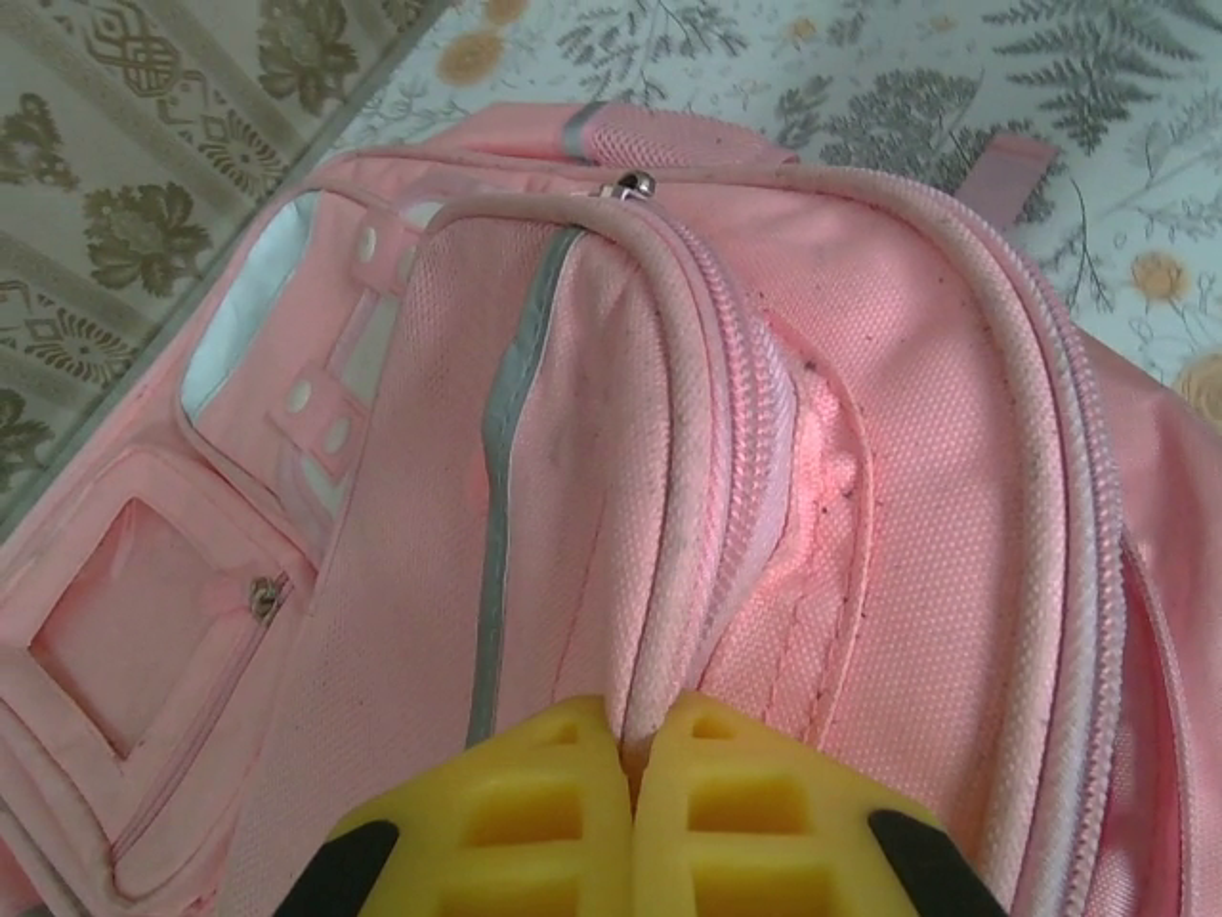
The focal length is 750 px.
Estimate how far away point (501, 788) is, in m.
0.071
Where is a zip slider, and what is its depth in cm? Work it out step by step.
Position in the image: (270, 593)
Edge pixels: (268, 577), (268, 625)
Span in pixels = 625 − 577 = 48 px
Actual span ≈ 1.6 cm
Distance = focal length × actual span / span in pixels = 750 × 1.6 / 48 = 25.0 cm
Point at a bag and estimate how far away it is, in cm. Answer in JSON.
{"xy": [854, 562], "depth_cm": 10.4}
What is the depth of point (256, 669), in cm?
24.2
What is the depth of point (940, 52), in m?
0.350
